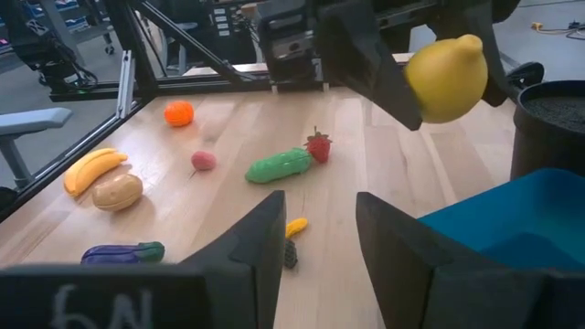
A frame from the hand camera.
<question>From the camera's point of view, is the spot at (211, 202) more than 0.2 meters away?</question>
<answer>yes</answer>
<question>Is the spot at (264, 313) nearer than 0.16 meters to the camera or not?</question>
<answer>yes</answer>
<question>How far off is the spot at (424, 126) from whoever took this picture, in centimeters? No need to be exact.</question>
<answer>The camera sees the spot at (424, 126) at a depth of 46 centimeters.</answer>
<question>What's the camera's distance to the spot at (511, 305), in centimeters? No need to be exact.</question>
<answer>The spot at (511, 305) appears at a camera distance of 4 centimeters.</answer>
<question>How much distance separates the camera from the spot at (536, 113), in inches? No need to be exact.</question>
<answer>The spot at (536, 113) is at a depth of 11 inches.</answer>
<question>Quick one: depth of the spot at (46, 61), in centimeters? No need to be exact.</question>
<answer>Seen from the camera, the spot at (46, 61) lies at a depth of 72 centimeters.</answer>
